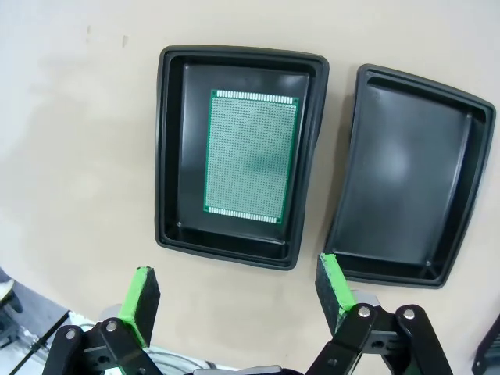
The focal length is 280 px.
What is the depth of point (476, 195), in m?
0.202
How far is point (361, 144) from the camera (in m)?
0.236
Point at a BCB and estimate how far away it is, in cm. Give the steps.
Position in the image: (251, 155)
Opposite edges: (241, 217), (255, 93)
Span in pixels = sqrt((255 - 241)^2 + (217 - 93)^2) = 125 px
Real span ≈ 11.8 cm
Distance = focal length * real span / span in pixels = 280 * 11.8 / 125 = 26.4 cm
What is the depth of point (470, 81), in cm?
19.8
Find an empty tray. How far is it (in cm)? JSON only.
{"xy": [406, 173], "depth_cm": 23.6}
